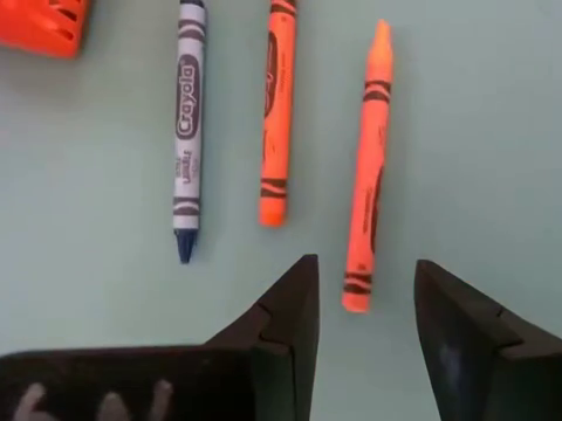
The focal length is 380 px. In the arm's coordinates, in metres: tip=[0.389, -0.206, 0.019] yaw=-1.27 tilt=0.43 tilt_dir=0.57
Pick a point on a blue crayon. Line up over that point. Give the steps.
Blue crayon: at (187, 123)
Going straight down, the gripper lands at: (366, 273)
Error right in the picture ≈ -0.062 m
Error up in the picture ≈ 0.051 m
Picture right, in the arm's axes = (cos(yaw), sin(yaw)) = (cos(-1.27), sin(-1.27)) = (0.296, -0.955)
Picture up, in the arm's axes = (-sin(yaw), cos(yaw)) = (0.955, 0.296)
Move = error right × picture right + error up × picture up = -0.062 × (0.296, -0.955) + 0.051 × (0.955, 0.296) = (0.030, 0.074) m
Target = tip + move = (0.389, -0.206) + (0.030, 0.074) = (0.419, -0.132) m
Distance to move = √(0.030² + 0.074²) = 0.080 m
Already lined up (within 0.02 m)? 0.080 ≥ 0.02, so no
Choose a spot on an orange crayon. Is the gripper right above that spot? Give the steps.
Orange crayon: at (365, 176)
Going straight down, the gripper lands at: (366, 273)
Error right in the picture ≈ 0.000 m
Error up in the picture ≈ 0.031 m
Picture right, in the arm's axes = (cos(yaw), sin(yaw)) = (cos(-1.27), sin(-1.27)) = (0.296, -0.955)
Picture up, in the arm's axes = (-sin(yaw), cos(yaw)) = (0.955, 0.296)
Move = error right × picture right + error up × picture up = 0.000 × (0.296, -0.955) + 0.031 × (0.955, 0.296) = (0.030, 0.009) m
Target = tip + move = (0.389, -0.206) + (0.030, 0.009) = (0.419, -0.197) m
Distance to move = √(0.030² + 0.009²) = 0.031 m
Lined up (within 0.02 m)? 0.031 ≥ 0.02, so no
